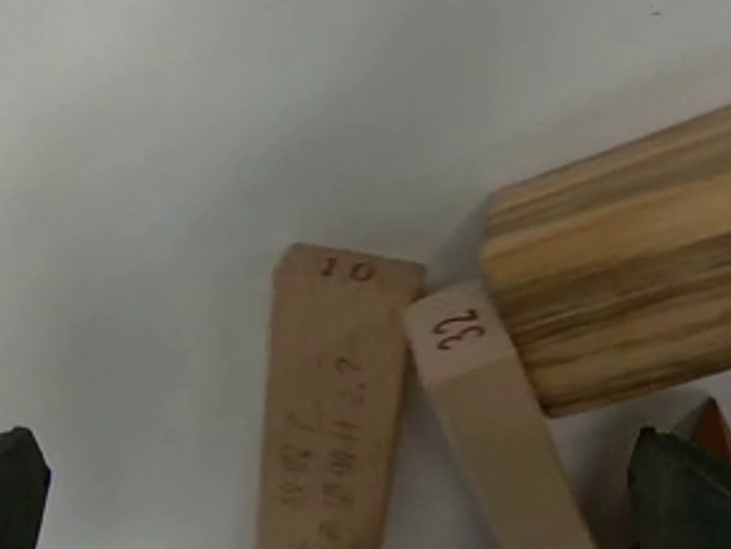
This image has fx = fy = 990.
Out of the spot at (x=342, y=279) and the spot at (x=681, y=256), closest to the camera is the spot at (x=681, y=256).
Along the camera's viewing axis, the spot at (x=130, y=211) is 18.3 cm out.
The spot at (x=294, y=46) sits 16.5 cm from the camera.
As for the spot at (x=190, y=403) and the spot at (x=499, y=471), the farther away is the spot at (x=190, y=403).
Measured from the camera, the spot at (x=188, y=158) is 17.7 cm away.
